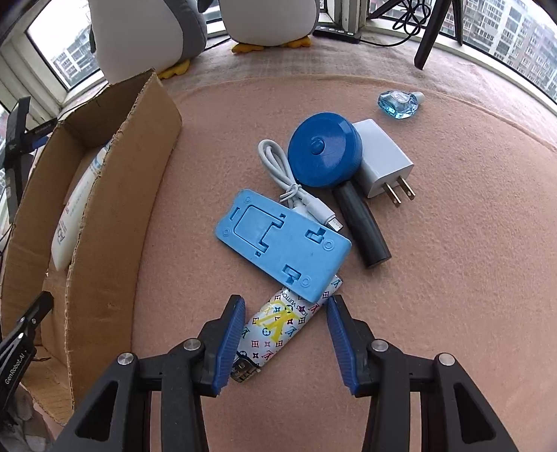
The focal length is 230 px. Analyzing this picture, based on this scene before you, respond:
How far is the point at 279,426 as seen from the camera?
0.096 meters

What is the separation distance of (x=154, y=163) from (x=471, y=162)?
0.853 ft

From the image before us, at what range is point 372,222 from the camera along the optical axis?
0.398ft

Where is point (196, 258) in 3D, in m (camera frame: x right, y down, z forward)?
(-0.052, 0.021, 0.141)

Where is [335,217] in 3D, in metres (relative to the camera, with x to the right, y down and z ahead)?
(0.032, -0.005, 0.127)

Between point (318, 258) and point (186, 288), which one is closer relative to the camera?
point (318, 258)

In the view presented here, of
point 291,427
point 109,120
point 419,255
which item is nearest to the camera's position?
point 291,427

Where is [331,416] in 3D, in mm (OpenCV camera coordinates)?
(30, 107, 96)

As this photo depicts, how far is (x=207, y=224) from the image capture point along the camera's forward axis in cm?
14.9

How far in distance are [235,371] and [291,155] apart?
134 millimetres

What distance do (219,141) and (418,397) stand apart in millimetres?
232

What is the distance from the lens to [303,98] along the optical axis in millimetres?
186

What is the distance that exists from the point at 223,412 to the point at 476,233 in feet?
0.685

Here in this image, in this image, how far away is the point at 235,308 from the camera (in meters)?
0.102

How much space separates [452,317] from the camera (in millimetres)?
106

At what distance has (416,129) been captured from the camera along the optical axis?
162 mm

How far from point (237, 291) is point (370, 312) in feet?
0.255

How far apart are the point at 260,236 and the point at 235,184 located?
5.0cm

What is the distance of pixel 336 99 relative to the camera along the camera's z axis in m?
0.182

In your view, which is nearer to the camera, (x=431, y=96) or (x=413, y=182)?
(x=413, y=182)

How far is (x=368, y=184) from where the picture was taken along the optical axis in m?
0.129

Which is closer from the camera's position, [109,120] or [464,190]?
[464,190]

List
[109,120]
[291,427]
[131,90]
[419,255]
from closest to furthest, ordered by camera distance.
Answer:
[291,427] < [419,255] < [131,90] < [109,120]
